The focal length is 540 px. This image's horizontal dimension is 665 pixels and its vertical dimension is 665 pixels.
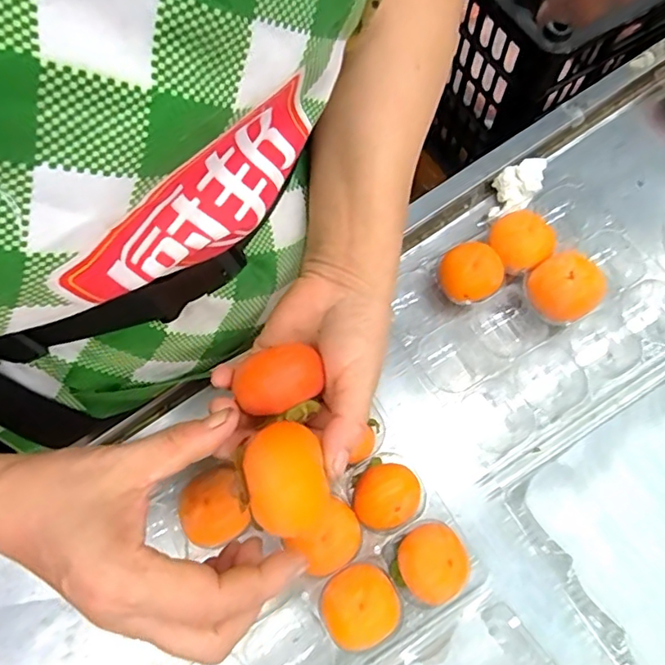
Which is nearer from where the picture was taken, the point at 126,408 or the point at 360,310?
the point at 360,310

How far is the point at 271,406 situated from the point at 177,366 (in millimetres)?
91

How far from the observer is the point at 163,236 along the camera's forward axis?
0.211 metres

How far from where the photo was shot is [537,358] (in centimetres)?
44.3

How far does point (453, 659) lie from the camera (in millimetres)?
344

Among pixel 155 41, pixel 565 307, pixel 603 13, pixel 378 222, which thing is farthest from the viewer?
pixel 603 13

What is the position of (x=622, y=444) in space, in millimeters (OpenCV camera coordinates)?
(219, 84, 407)

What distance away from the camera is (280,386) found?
0.897 ft

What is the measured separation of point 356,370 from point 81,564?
14.7 centimetres

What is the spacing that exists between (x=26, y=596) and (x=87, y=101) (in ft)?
1.204

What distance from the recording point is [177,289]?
282 millimetres

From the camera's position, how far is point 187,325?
30.8 cm

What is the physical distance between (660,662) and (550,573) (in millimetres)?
84

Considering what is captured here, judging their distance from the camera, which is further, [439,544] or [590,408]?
[590,408]

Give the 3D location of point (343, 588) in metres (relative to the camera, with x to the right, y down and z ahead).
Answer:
(0.007, 0.163, 0.347)

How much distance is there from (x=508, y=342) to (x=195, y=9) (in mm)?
360

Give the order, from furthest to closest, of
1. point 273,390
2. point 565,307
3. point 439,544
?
point 565,307 > point 439,544 > point 273,390

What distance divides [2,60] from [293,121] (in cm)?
12.5

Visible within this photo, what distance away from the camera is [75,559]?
0.213 meters

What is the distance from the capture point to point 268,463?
0.242 m

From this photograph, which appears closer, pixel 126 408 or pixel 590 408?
pixel 126 408

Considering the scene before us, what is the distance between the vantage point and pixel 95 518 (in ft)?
0.726

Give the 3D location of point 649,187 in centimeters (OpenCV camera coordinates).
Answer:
(29.6, -13.5, 49.9)
